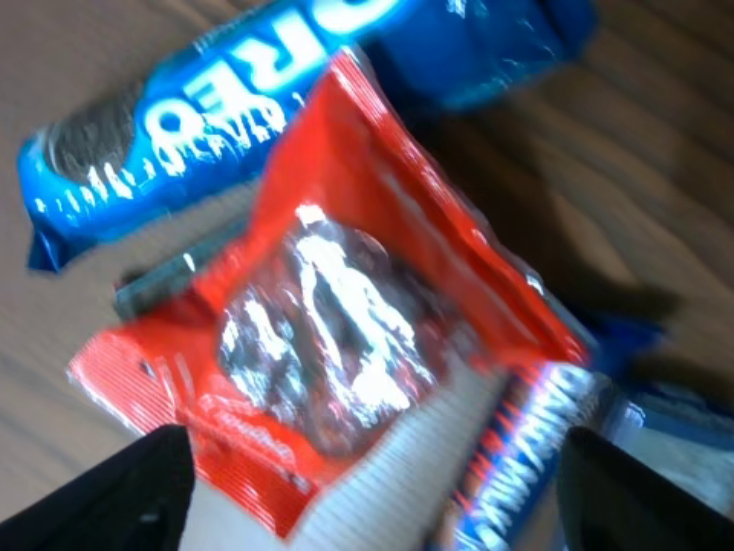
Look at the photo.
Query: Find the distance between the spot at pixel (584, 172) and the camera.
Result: 15.2 centimetres.
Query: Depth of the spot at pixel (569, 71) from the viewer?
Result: 14.5 centimetres.
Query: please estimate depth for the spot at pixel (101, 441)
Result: 25.6 centimetres.
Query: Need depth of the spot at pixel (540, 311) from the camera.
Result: 13.4 centimetres.
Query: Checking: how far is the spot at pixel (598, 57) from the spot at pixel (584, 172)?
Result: 3.3 centimetres.
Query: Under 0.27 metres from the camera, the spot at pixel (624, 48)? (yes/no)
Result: Yes.
